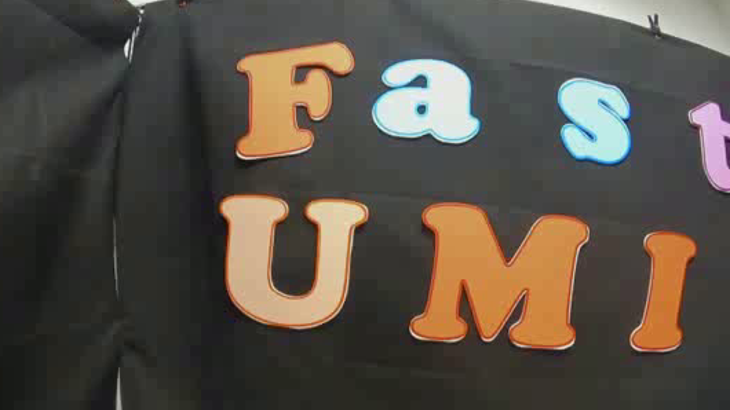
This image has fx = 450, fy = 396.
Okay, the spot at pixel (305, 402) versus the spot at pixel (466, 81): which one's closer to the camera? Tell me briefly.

The spot at pixel (305, 402), it seems.

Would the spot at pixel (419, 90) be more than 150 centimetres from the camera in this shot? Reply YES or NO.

NO.

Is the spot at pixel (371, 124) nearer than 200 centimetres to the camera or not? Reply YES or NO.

YES.

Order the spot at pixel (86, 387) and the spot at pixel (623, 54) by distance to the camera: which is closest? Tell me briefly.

The spot at pixel (86, 387), by the look of it.

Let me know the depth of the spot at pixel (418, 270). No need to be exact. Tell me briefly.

Maybe 80 centimetres.

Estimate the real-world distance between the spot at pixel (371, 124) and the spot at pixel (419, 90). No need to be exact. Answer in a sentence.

I get 13 centimetres.

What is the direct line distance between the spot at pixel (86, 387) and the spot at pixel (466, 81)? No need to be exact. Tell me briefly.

Somewhere around 111 centimetres.

